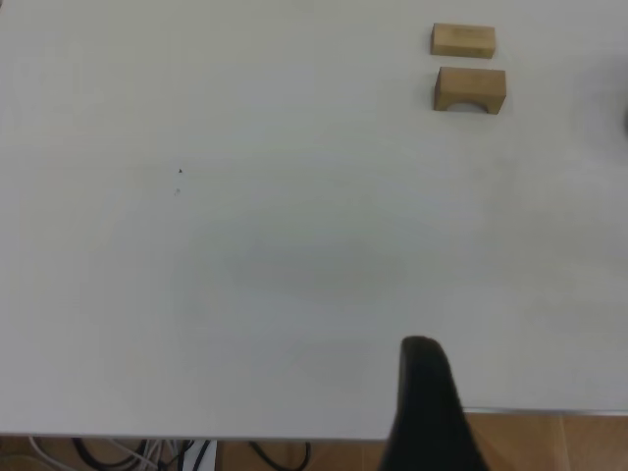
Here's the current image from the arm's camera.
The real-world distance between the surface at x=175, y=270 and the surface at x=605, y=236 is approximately 37 cm.
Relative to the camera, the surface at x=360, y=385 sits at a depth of 46 cm.
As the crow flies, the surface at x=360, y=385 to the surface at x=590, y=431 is 112 cm.
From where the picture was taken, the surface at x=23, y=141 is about 57 cm away.
